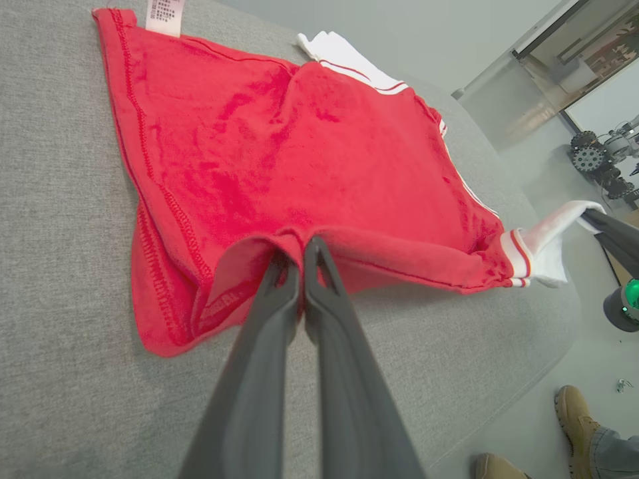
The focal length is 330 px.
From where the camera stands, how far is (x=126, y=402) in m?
0.140

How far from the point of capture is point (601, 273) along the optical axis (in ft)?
6.072

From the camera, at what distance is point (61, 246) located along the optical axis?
5.72 inches

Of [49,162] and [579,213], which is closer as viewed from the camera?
[49,162]

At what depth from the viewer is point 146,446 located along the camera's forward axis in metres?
0.140

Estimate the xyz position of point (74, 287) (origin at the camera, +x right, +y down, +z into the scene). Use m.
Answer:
(-0.115, 0.023, 0.143)

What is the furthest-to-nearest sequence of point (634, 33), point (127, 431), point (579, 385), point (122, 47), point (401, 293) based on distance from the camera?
1. point (634, 33)
2. point (579, 385)
3. point (401, 293)
4. point (122, 47)
5. point (127, 431)

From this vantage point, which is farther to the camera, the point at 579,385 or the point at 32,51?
the point at 579,385

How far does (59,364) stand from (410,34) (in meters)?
1.002

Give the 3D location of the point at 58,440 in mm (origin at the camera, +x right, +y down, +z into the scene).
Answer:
(-106, 83, 122)

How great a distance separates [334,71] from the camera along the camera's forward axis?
1.160 feet

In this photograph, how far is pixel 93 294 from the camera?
0.146 metres

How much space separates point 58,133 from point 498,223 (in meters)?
0.422

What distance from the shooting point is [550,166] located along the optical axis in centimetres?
250.0

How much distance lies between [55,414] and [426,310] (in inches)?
10.07

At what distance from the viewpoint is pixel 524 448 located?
81.7cm

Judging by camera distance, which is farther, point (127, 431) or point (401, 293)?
point (401, 293)

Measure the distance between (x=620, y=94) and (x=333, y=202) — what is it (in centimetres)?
428.8

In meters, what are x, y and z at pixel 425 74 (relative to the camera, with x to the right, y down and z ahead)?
(0.332, -0.520, 1.029)

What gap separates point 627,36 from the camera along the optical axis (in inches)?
132.47

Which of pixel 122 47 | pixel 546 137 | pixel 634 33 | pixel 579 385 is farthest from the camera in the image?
pixel 634 33

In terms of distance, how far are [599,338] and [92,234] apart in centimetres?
187.1

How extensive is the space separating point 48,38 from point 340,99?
252mm
